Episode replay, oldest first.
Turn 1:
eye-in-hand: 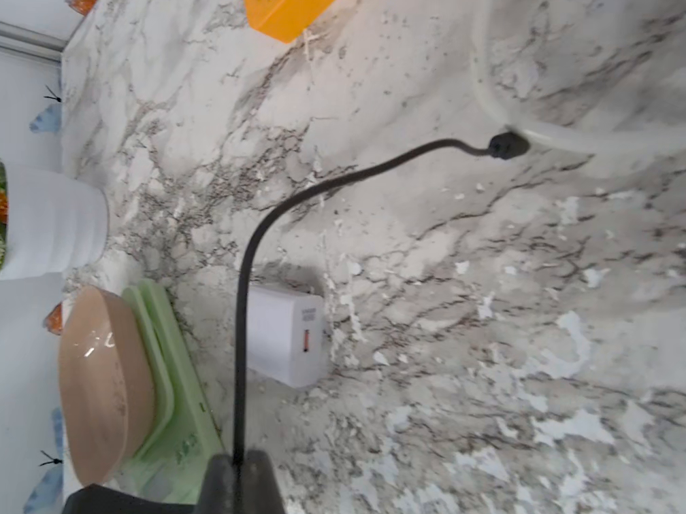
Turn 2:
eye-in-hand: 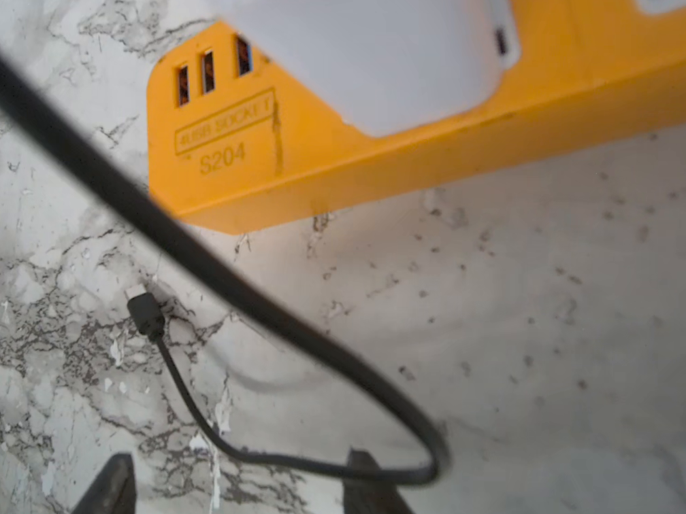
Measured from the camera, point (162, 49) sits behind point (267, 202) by fifty-three millimetres.
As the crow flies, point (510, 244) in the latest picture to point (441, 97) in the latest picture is forty-four millimetres.
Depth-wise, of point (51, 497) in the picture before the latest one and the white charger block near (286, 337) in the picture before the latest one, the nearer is the white charger block near (286, 337) in the picture before the latest one.
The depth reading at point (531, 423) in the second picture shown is one hundred twelve millimetres.
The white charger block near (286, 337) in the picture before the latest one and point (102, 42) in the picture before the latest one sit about four hundred eighty millimetres from each other.
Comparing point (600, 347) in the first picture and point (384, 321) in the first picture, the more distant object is point (384, 321) in the first picture.
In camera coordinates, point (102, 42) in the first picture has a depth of five hundred twenty-two millimetres.
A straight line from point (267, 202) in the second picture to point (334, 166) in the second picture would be twenty-four millimetres long.
